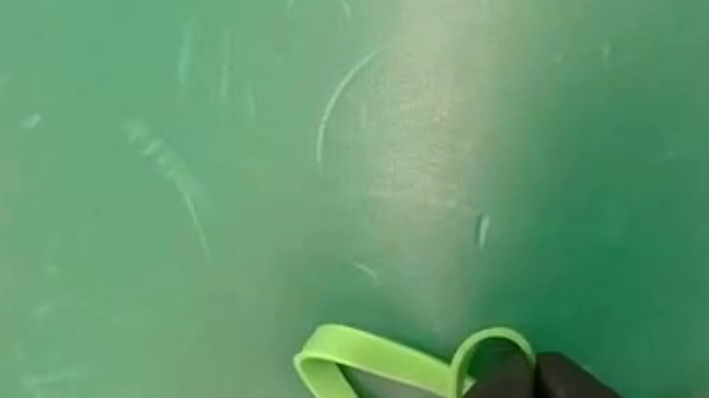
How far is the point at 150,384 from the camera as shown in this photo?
12.7 centimetres

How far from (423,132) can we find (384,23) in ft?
0.060

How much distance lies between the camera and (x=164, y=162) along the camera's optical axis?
122 millimetres

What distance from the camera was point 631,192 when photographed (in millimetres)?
99

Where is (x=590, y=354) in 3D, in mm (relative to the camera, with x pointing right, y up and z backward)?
(39, -26, -103)

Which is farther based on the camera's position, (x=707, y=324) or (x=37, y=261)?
(x=37, y=261)

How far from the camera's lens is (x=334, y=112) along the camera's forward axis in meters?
0.113

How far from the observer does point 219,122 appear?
0.119 metres

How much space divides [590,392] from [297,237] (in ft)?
0.186

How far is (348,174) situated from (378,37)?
23mm

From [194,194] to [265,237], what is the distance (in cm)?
1.4

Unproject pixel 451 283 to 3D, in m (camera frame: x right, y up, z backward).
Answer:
(0.016, -0.014, -0.109)

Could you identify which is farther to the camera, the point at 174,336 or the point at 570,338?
the point at 174,336

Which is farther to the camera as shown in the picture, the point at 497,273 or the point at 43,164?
the point at 43,164

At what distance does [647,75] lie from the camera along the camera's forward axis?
9.8 centimetres

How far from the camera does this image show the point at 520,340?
106 millimetres

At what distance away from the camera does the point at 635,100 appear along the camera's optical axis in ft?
0.322
